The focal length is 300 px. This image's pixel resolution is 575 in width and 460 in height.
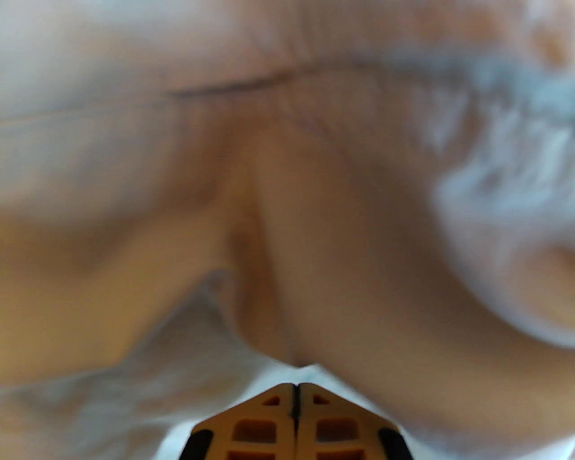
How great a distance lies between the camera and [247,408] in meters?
0.070

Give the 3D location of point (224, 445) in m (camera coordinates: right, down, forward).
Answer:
(-0.015, 0.047, 0.055)

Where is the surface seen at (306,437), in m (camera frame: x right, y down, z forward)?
(0.004, 0.046, 0.058)

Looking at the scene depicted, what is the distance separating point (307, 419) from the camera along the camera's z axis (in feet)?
0.214

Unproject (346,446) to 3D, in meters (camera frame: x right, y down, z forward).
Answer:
(0.013, 0.047, 0.055)

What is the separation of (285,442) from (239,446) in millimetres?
11

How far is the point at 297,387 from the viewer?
0.081 metres

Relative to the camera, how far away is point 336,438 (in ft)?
0.215

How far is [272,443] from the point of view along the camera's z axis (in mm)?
60

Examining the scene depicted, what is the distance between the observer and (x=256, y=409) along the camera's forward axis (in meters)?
0.069

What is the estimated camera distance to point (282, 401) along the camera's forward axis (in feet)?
0.240

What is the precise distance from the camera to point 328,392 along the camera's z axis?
0.252 feet

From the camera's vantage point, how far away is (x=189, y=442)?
2.14 inches
